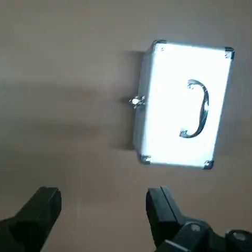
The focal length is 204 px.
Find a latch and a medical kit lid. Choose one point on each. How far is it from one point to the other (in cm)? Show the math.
Latch: at (136, 101), depth ≈ 45.2 cm
Medical kit lid: at (168, 121), depth ≈ 42.6 cm
Gap across the image ≈ 7.8 cm
Depth gap = 45.2 − 42.6 = 2.6 cm
Distance = √(gap across the image² + depth gap²) = √(7.8² + 2.6²) = 8.2 cm
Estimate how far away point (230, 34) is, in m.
0.52
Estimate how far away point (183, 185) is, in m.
0.59
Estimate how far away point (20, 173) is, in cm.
57.2
